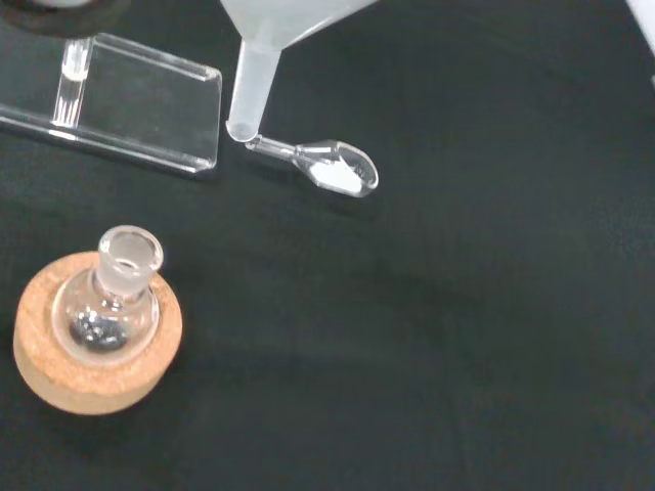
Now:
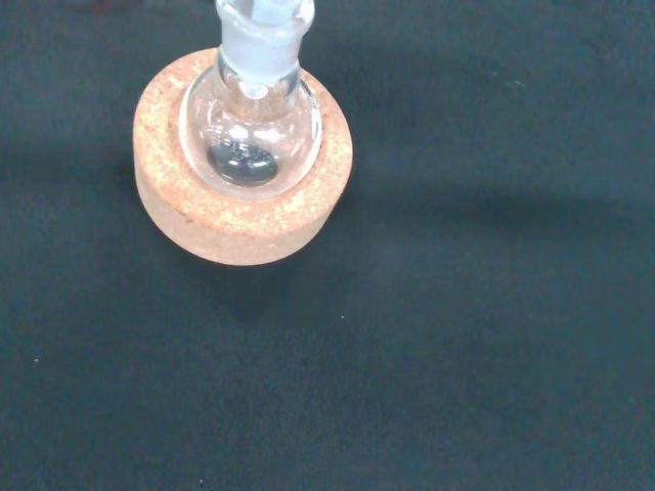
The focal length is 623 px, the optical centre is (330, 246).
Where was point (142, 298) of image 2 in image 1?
[8, 438]
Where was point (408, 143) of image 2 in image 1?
[231, 318]
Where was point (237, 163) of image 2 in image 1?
[93, 338]
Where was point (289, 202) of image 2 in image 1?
[128, 368]
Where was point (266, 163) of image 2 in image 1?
[115, 339]
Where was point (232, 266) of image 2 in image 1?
[82, 415]
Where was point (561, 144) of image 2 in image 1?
[345, 321]
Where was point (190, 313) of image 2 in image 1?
[45, 451]
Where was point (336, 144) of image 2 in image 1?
[169, 326]
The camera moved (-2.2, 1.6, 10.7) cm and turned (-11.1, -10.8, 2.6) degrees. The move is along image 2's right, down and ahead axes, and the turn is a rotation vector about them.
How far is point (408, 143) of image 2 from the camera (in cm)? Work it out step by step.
Same point in image 1: (231, 318)
Lens distortion: small
Corrected for the turn = (231, 318) rotated by (11.1, 10.8, -2.6) degrees = (350, 198)
Parallax in x = 350 − 408 = -58 px
Pixels from centre = 350 − 330 = 20 px
Depth = (focal length × move right − pixels from centre × move ahead) ÷ parallax = (623 × (-2.2) − 20 × 10.7) ÷ (-58) = (-1370.6 − 214) ÷ (-58) = -1584.6 ÷ (-58) = 27.3 cm
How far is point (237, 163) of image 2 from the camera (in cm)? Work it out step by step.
Same point in image 1: (93, 338)
Lens distortion: small
Corrected for the turn = (93, 338) rotated by (11.1, 10.8, -2.6) degrees = (223, 222)
Parallax in y = 222 − 163 = 59 px
Pixels from centre = 222 − 246 = -24 px
Depth = (focal length × move down − pixels from centre × move ahead) ÷ parallax = (623 × 1.6 − (-24) × 10.7) ÷ 59 = (996.8 − (-256.8)) ÷ 59 = 1253.6 ÷ 59 = 21.2 cm
